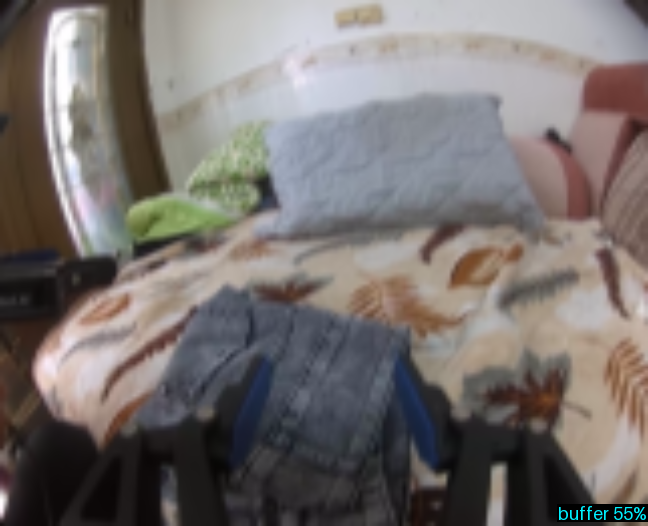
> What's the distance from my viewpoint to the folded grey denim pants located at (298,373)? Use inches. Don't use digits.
Eight inches
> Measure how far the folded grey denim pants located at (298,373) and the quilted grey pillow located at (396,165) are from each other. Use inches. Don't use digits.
Nineteen inches
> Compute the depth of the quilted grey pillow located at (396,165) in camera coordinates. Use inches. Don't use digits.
Twenty-two inches
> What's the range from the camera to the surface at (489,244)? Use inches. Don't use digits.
Eighteen inches
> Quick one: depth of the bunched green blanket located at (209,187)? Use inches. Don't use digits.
Twenty-nine inches
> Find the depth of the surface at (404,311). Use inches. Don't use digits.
Thirteen inches
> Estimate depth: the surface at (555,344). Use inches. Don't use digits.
Eight inches
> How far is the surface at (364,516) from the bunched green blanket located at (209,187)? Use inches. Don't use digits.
Thirty-two inches
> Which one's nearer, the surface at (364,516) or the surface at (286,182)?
The surface at (364,516)
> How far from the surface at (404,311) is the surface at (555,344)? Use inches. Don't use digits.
Eight inches
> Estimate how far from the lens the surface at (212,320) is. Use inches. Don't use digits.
Ten inches
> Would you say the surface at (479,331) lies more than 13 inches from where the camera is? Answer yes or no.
No
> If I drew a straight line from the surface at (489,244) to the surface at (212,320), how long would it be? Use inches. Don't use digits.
Nineteen inches
